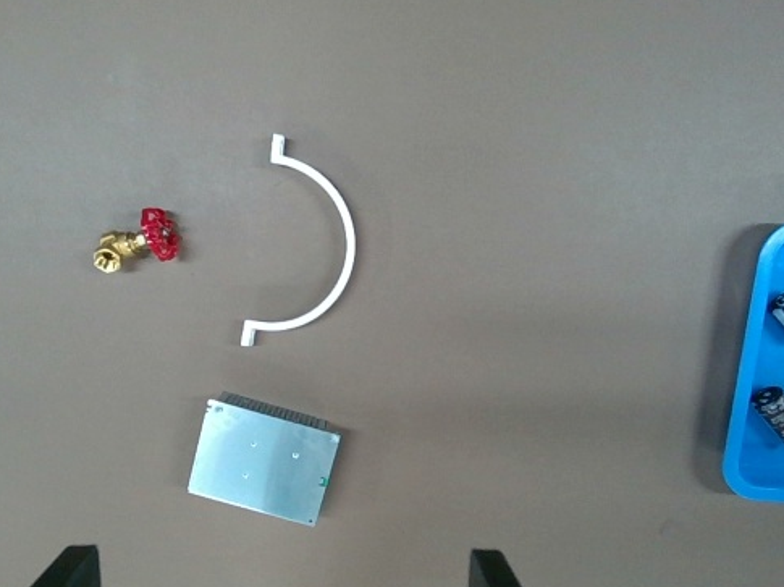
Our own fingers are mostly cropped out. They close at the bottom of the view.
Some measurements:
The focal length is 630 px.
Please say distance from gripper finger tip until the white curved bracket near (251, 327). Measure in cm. 44.0 cm
